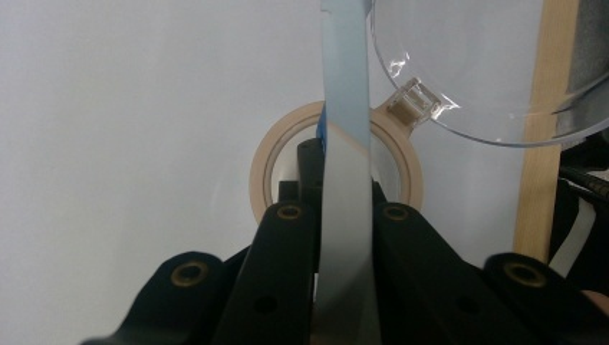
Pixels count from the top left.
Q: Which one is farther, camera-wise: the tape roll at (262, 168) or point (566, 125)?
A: the tape roll at (262, 168)
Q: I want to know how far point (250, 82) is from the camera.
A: approximately 24.0 centimeters
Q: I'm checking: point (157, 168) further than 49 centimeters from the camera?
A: no
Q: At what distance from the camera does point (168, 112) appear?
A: approximately 23.5 centimeters
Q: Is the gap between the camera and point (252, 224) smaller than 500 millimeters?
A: yes
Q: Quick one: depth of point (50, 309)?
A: approximately 21.8 centimeters
